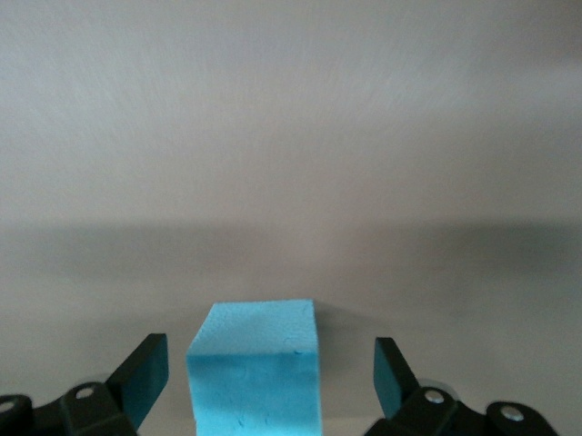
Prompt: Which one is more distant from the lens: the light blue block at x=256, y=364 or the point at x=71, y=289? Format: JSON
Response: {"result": "point at x=71, y=289"}

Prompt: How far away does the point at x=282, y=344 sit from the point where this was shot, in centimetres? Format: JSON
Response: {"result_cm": 15.6}

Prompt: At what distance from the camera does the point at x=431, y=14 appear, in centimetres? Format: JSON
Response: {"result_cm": 17.8}

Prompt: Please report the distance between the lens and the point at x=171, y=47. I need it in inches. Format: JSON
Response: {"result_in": 7.2}

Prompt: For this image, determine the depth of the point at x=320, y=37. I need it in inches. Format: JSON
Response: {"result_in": 7.1}

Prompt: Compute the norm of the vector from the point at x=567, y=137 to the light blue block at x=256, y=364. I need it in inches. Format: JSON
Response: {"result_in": 7.8}

